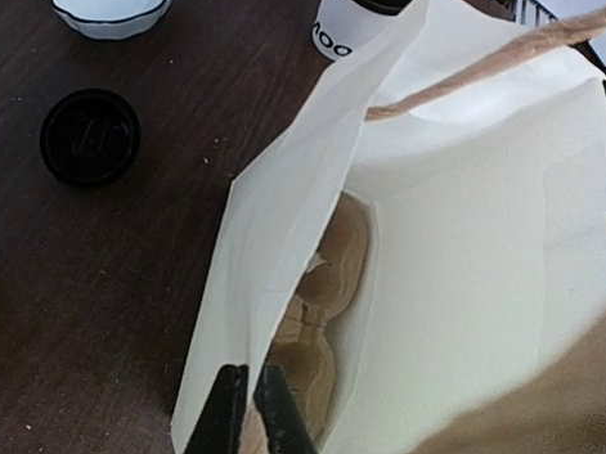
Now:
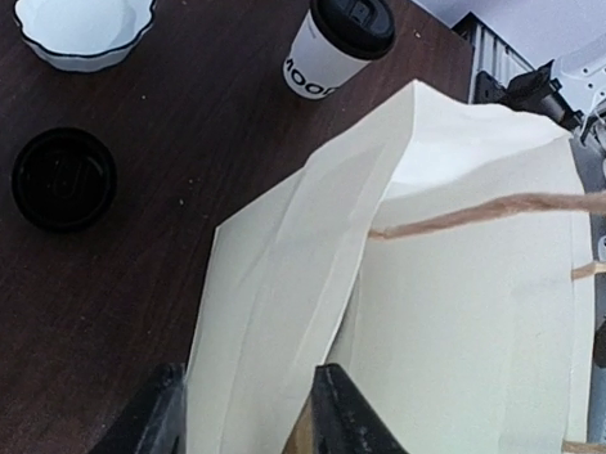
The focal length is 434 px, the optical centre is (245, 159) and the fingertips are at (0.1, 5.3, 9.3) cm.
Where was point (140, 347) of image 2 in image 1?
[158, 303]
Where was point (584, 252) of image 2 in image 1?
out of view
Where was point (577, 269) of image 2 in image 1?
out of view
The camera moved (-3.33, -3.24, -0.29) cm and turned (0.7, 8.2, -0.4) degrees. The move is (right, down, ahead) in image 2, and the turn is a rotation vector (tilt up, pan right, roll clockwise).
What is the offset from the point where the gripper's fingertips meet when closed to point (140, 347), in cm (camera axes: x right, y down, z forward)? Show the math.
Match in image 1: (158, 303)
Lens distortion: too large to triangulate
Depth by eye ≈ 32.4 cm
Right of the camera ≈ -8.5 cm
Down from the camera ≈ 15.3 cm
Offset = (right, down, depth) − fingertips = (-8.5, 15.3, 32.4) − (0.1, 5.3, 9.3) = (-8.6, 10.0, 23.1) cm
Would the fingertips close on that exact spot? no
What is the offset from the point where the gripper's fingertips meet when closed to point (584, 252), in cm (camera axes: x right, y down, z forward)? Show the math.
Match in image 1: out of view, so can't triangulate
Depth by eye ≈ 20.1 cm
Right of the camera ≈ 20.3 cm
Down from the camera ≈ 5.6 cm
Offset = (right, down, depth) − fingertips = (20.3, 5.6, 20.1) − (0.1, 5.3, 9.3) = (20.2, 0.3, 10.8) cm
Would the fingertips close on that exact spot? no
